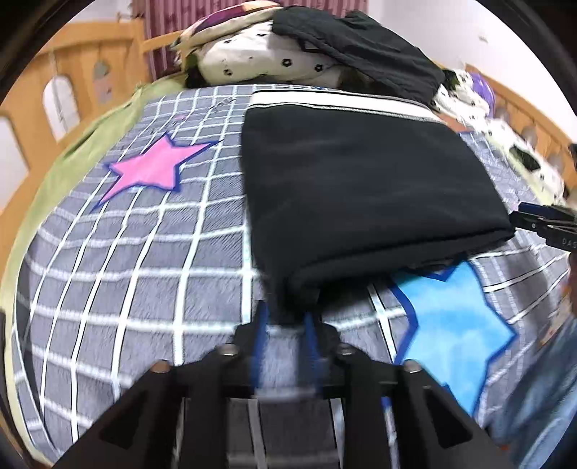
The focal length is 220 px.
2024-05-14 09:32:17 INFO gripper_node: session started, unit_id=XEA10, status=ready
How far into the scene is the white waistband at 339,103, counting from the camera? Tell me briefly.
Around 23.9 cm.
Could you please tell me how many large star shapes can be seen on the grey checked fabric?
Two stars
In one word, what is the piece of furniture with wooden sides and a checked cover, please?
Bed
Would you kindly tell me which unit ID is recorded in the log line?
XEA10
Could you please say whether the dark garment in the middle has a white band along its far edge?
Yes, it has a white band along its far edge.
